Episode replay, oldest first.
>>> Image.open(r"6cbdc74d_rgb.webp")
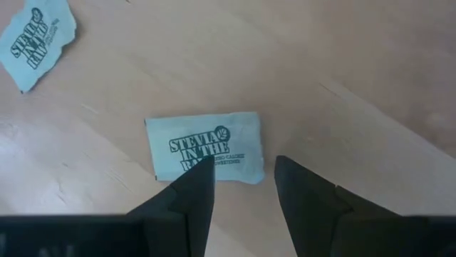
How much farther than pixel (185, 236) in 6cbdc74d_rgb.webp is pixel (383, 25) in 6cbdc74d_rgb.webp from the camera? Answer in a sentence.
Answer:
That's about 1.1 in.
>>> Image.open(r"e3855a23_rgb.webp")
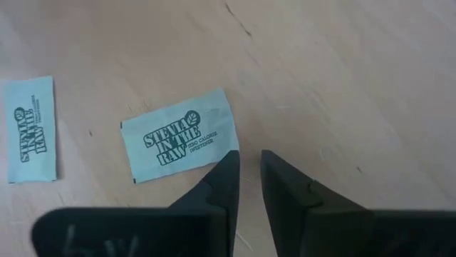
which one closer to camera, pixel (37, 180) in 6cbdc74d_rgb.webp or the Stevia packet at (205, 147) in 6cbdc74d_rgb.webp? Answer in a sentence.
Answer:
The Stevia packet at (205, 147) in 6cbdc74d_rgb.webp is nearer.
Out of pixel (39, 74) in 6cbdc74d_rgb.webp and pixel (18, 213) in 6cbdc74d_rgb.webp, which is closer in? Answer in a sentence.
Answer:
I'd say pixel (39, 74) in 6cbdc74d_rgb.webp.
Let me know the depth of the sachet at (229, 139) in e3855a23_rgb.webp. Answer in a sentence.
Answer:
That's 4.3 in.
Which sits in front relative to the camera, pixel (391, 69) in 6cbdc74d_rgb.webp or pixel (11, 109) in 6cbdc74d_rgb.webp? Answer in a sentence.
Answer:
That would be pixel (391, 69) in 6cbdc74d_rgb.webp.
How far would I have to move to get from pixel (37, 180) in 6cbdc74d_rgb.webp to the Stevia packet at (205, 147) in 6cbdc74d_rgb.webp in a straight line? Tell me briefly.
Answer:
Somewhere around 5.0 in.
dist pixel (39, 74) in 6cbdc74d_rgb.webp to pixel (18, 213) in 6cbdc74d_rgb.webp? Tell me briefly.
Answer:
4.2 in
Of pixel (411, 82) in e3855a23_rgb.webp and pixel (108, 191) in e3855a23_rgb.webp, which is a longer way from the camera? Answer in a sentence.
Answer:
Pixel (108, 191) in e3855a23_rgb.webp lies farther out.
